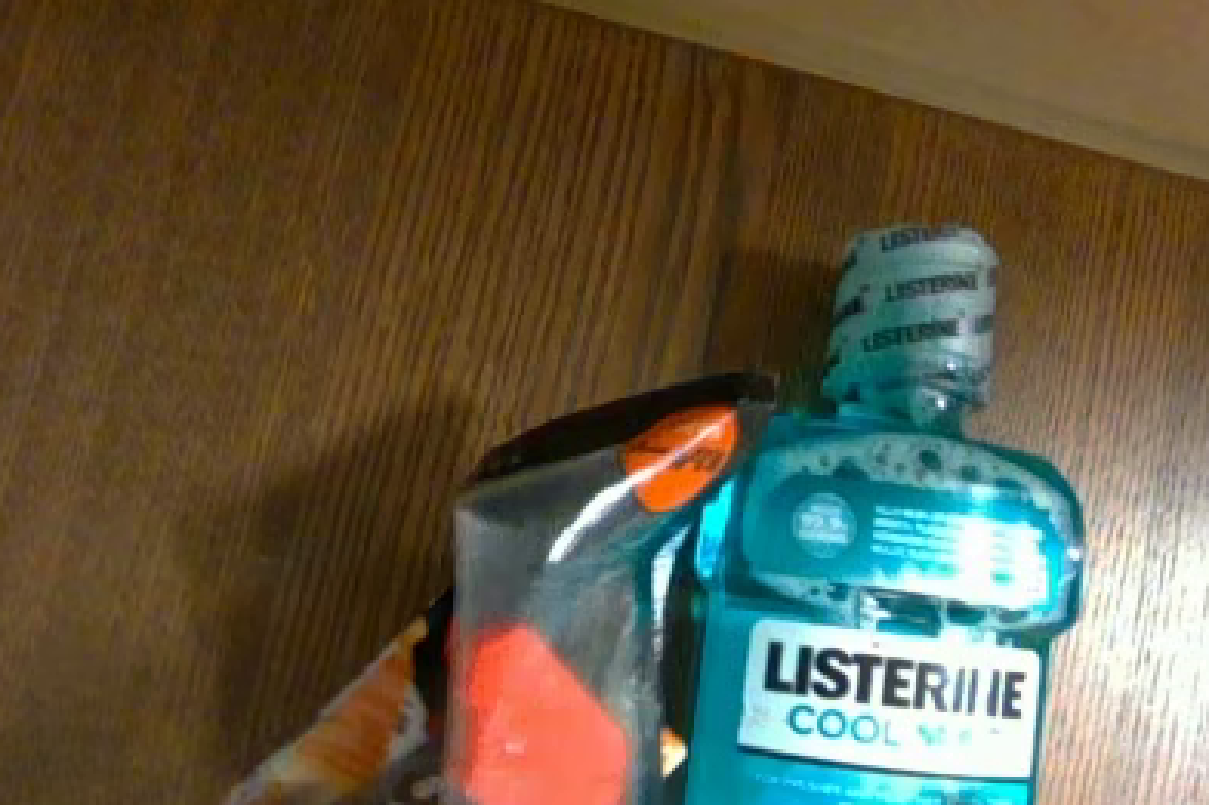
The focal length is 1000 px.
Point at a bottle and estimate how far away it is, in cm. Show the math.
Pixel: (889, 547)
Edges: (701, 618), (1045, 650)
Size in pixels = √((1045 - 701)² + (650 - 618)²) = 345 px
Actual size ≈ 6.7 cm
Distance from the camera = focal length · actual size / size in pixels = 1000 · 6.7 / 345 = 19.4 cm
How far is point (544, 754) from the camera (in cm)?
14.6
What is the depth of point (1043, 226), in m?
0.24
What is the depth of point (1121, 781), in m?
0.23
